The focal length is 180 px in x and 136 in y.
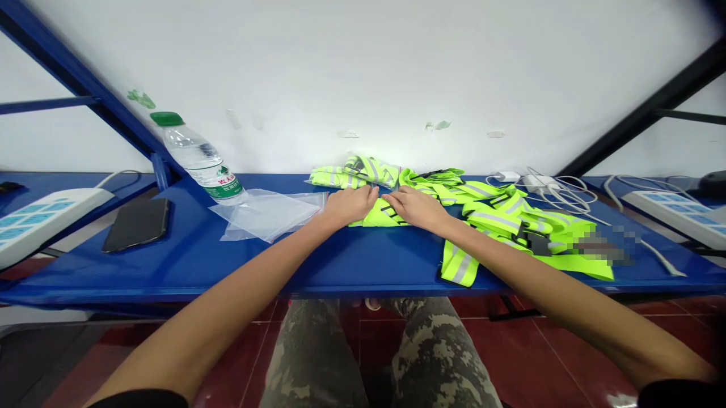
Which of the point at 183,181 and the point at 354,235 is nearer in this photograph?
the point at 354,235

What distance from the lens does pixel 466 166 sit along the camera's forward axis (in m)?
0.558

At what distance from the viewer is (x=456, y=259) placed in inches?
11.13

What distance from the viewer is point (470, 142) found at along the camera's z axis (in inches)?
21.87

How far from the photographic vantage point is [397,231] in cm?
35.0

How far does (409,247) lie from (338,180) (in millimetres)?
261

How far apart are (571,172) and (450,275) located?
652 millimetres

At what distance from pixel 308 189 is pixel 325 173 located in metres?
0.090

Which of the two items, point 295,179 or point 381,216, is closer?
point 381,216

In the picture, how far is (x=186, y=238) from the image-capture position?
2.281 feet

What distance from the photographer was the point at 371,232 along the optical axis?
35.7 cm

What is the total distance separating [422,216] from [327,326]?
0.420m

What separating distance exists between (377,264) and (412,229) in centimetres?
10.9

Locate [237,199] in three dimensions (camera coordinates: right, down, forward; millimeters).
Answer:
(-270, -14, 383)

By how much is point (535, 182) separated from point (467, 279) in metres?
0.438

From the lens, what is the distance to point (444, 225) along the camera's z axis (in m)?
0.275

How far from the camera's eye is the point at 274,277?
213 mm

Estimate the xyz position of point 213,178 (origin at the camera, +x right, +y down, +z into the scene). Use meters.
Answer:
(-0.280, -0.065, 0.335)

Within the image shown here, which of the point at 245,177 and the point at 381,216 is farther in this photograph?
the point at 245,177

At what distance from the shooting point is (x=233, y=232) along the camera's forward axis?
0.336m

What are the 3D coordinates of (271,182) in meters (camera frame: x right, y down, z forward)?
(-0.266, -0.088, 0.518)
